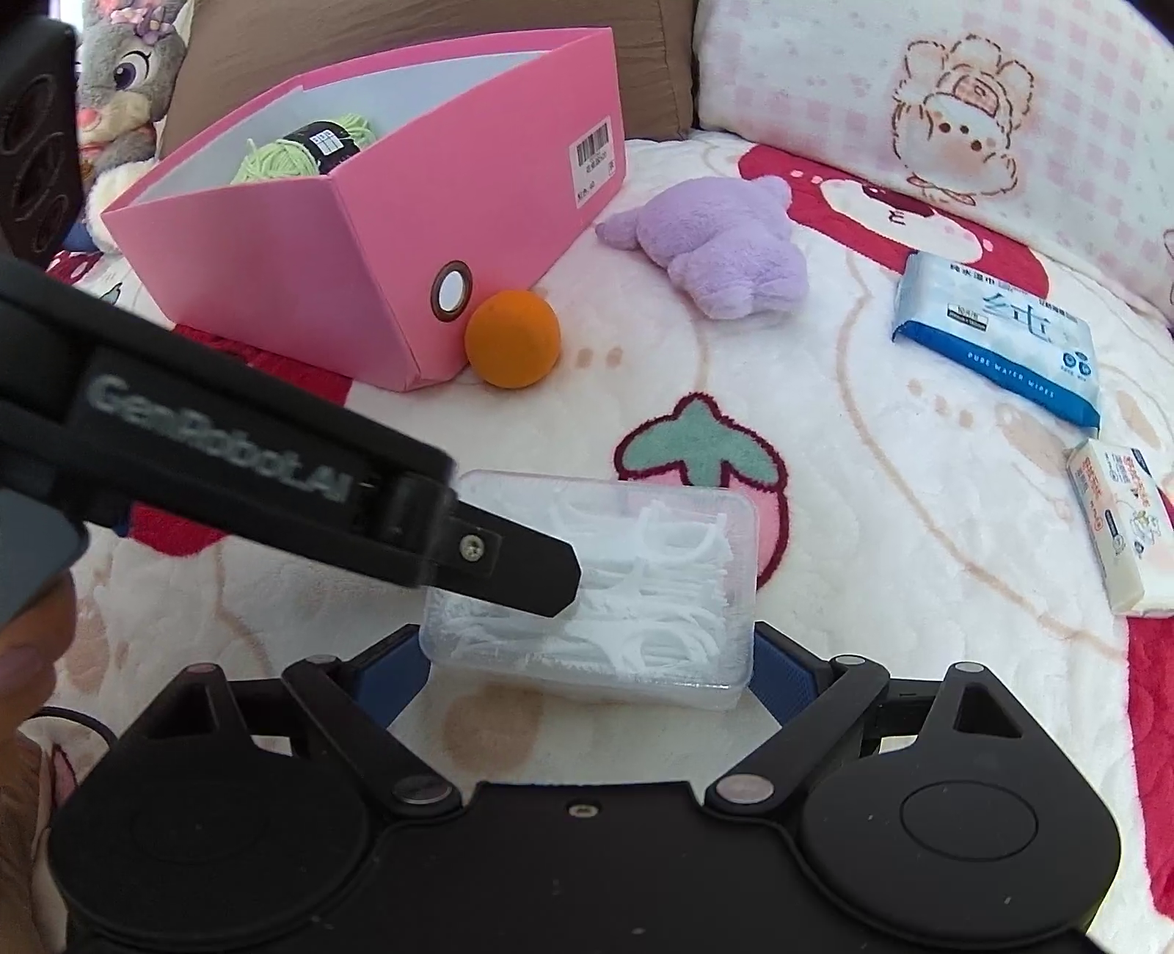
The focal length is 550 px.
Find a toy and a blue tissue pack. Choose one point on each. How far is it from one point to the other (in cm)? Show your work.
Toy: pixel (511, 336), depth ~ 20.6 cm
Blue tissue pack: pixel (968, 316), depth ~ 19.4 cm
Difference across the image ~ 20.6 cm
Depth difference = 20.6 - 19.4 = 1.2 cm
Total distance = sqrt(difference across the image**2 + depth difference**2) = sqrt(20.6**2 + 1.2**2) = 20.6 cm
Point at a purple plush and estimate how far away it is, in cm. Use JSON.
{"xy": [719, 233], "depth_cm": 21.3}
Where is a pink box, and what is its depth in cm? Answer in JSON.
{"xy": [360, 269], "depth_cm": 16.0}
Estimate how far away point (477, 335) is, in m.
0.209
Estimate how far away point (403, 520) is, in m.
0.067
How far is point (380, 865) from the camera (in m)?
0.044
